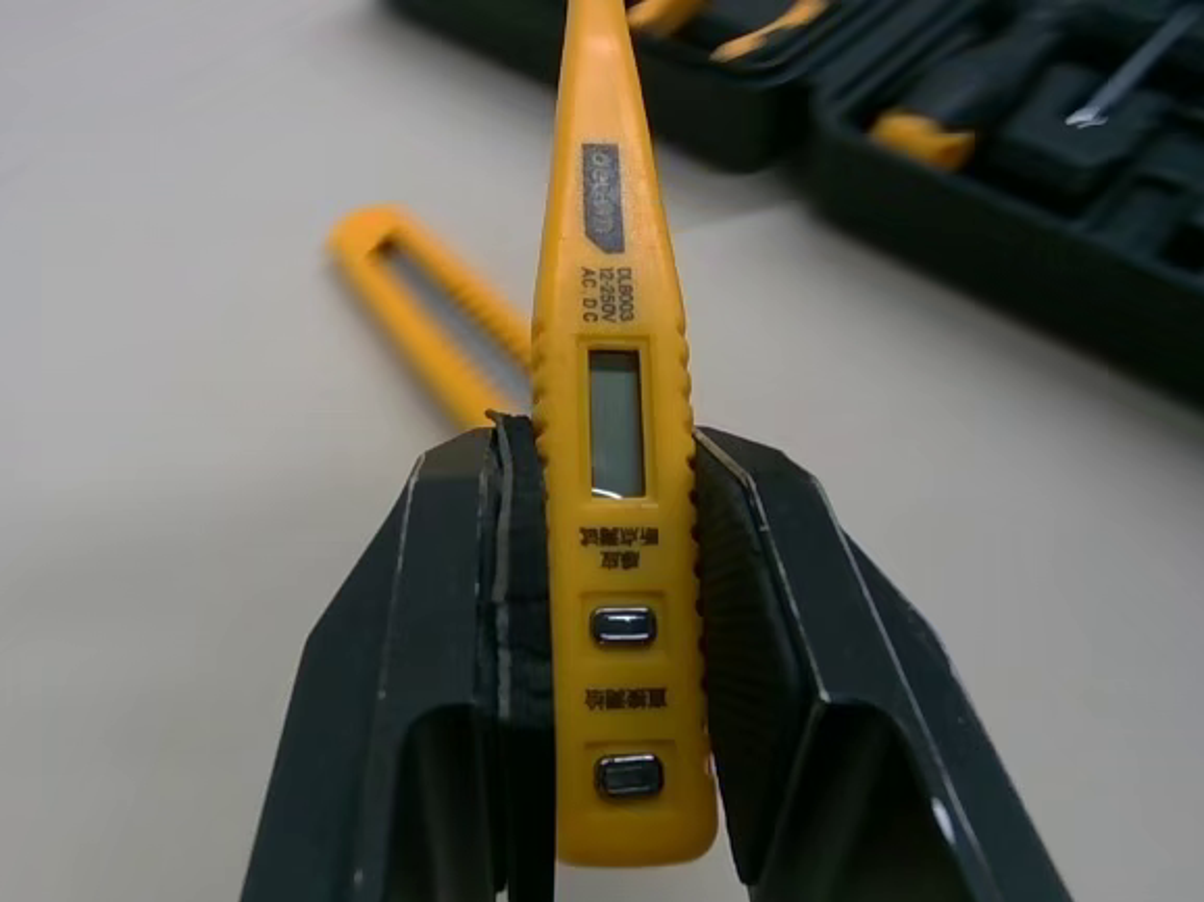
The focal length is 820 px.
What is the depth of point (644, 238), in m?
0.09
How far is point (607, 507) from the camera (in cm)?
7.9
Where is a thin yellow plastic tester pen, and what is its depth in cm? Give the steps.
Location: (615, 398)
Endpoints: (539, 437), (690, 428)
Span in pixels = sqrt((690 - 539)^2 + (437 - 428)^2) = 151 px
True span: about 1.5 cm
Depth = focal length * true span / span in pixels = 820 * 1.5 / 151 = 8.1 cm
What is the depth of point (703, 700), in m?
0.07
